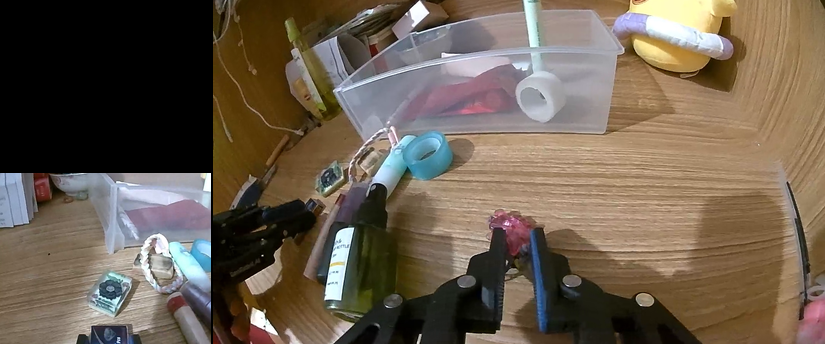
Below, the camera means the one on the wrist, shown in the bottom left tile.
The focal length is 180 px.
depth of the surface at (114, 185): 15.0 cm
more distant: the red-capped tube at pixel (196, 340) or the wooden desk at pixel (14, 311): The wooden desk
